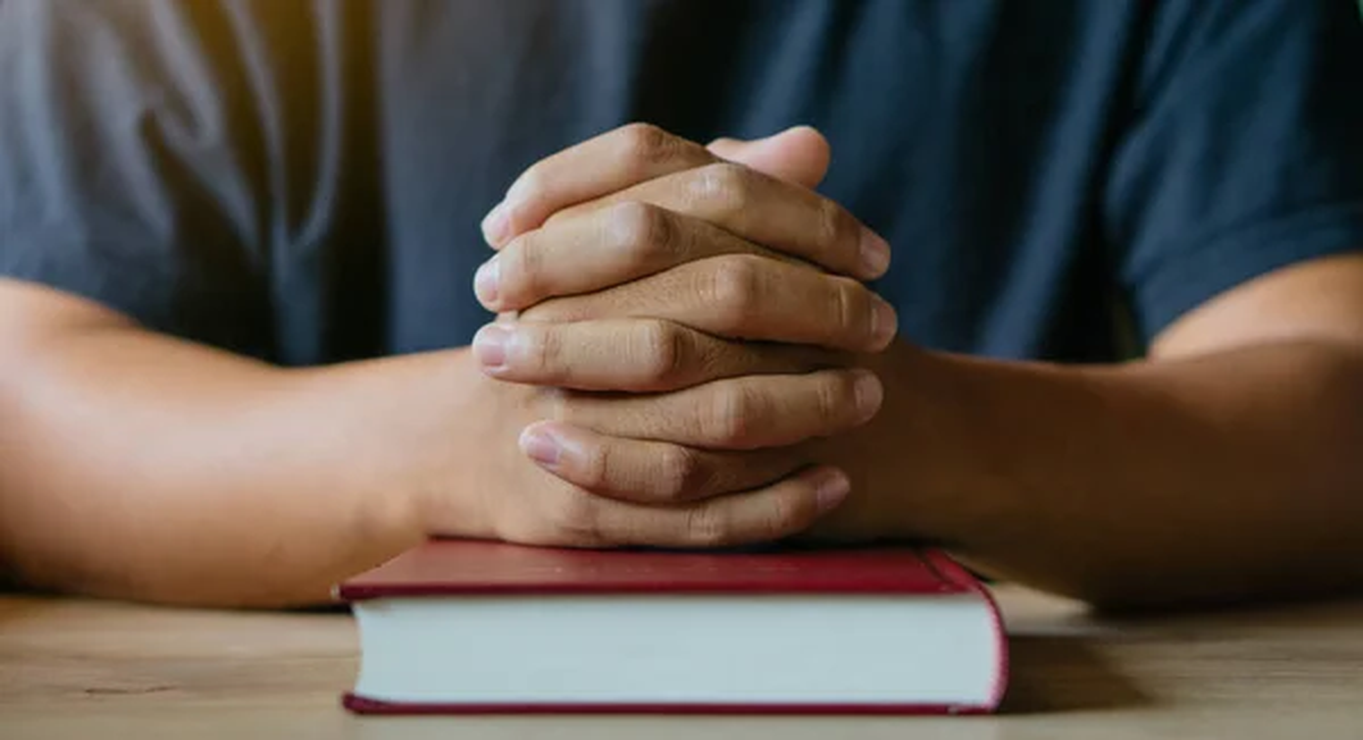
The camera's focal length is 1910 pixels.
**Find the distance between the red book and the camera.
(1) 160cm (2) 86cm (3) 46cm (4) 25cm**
3

